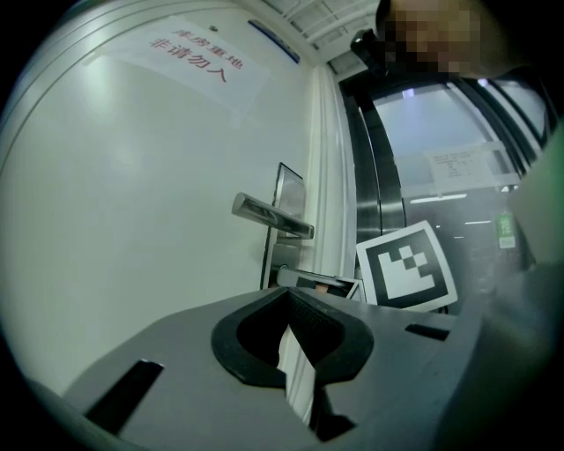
In terms of distance from the camera, does the spot at pixel (x=233, y=144) exceed the spot at pixel (x=187, y=292)? Reply YES or NO.
Answer: YES
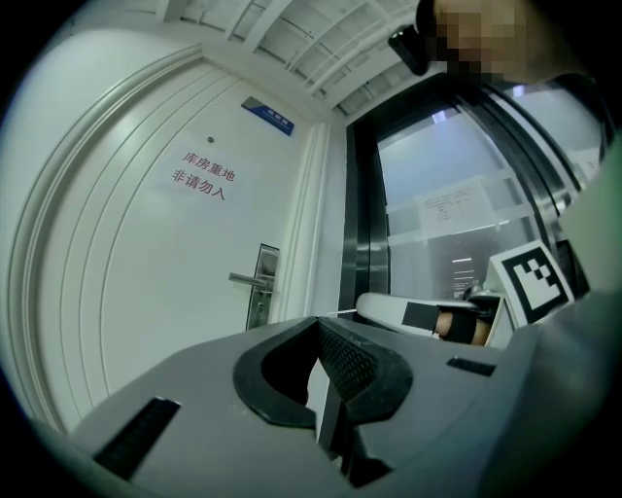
In terms of distance from the camera, does the spot at pixel (x=380, y=130) exceed the spot at pixel (x=349, y=248)? Reply YES or NO.
Answer: YES
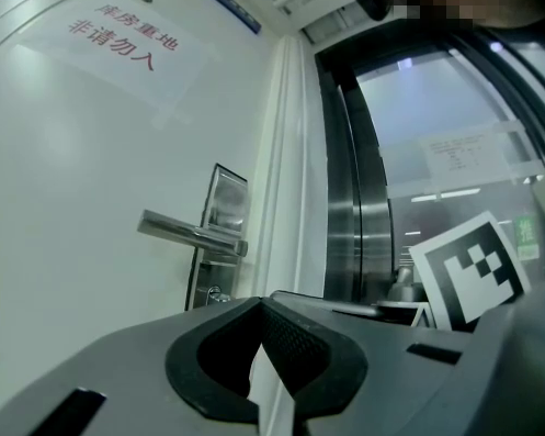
In terms of distance from the camera, does the spot at pixel (x=188, y=178) exceed the spot at pixel (x=129, y=212)? Reply YES or NO.
Answer: YES
